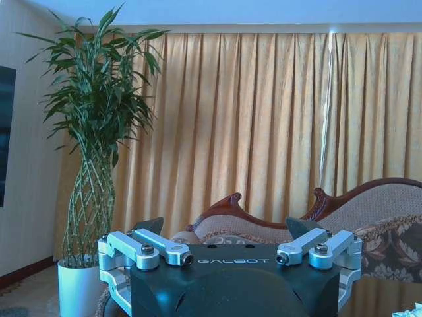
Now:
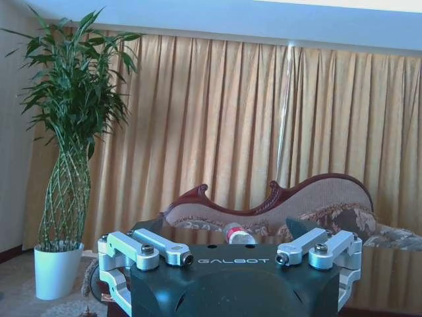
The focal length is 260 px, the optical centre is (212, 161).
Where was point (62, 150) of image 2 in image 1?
[85, 158]
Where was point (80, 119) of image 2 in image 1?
[102, 125]
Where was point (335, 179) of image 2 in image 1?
[396, 185]
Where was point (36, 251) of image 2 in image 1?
[59, 266]
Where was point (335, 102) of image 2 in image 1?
[388, 94]
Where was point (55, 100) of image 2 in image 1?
[75, 105]
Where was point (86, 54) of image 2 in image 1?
[108, 57]
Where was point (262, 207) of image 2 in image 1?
[305, 219]
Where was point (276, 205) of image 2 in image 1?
[323, 217]
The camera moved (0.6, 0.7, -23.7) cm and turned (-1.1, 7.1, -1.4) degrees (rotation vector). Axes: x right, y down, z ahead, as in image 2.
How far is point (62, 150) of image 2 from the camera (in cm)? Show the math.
Match in image 1: (85, 158)
Lens distortion: small
Corrected for the turn = (85, 158) rotated by (1.1, -7.1, 1.4) degrees = (42, 149)
Parallax in x = 42 - 62 = -20 px
Pixels from centre = 42 - 212 = -170 px
Depth = (focal length * move right - pixels from centre * move ahead) / parallax = (260 * 0.6 - (-170) * (-23.7)) / (-20) = (156 - 4029) / (-20) = -3873 / (-20) = 193.7 cm
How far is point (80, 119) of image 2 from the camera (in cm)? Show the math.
Match in image 1: (102, 125)
Lens distortion: small
Corrected for the turn = (102, 125) rotated by (1.1, -7.1, 1.4) degrees = (62, 114)
Parallax in x = 62 - 80 = -18 px
Pixels from centre = 62 - 212 = -150 px
Depth = (focal length * move right - pixels from centre * move ahead) / parallax = (260 * 0.6 - (-150) * (-23.7)) / (-18) = (156 - 3555) / (-18) = -3399 / (-18) = 188.8 cm
